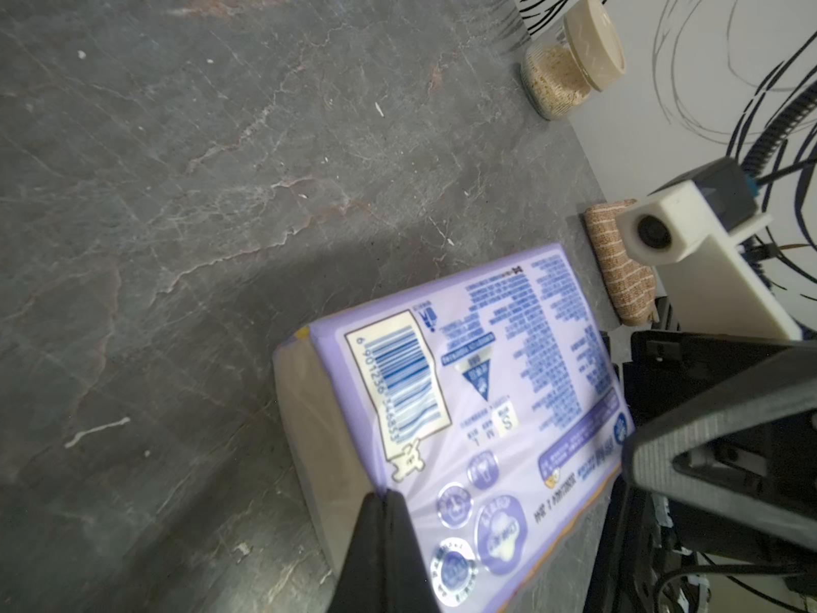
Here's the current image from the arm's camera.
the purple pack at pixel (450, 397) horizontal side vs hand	Right.
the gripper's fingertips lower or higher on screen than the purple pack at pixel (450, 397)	Lower.
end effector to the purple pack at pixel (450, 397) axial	2 cm.
